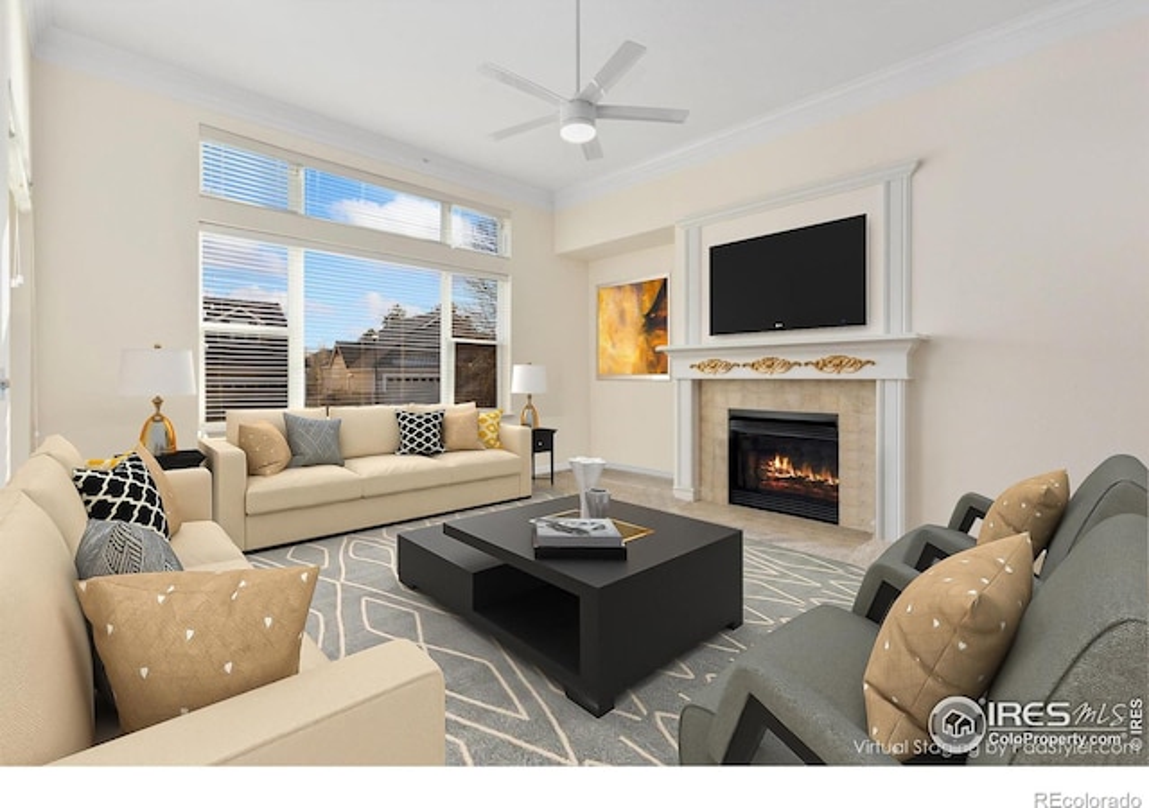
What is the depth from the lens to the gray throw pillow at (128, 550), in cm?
115.2
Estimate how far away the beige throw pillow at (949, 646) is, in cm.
90.4
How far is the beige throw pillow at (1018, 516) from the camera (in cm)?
162.2
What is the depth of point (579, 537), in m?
2.004
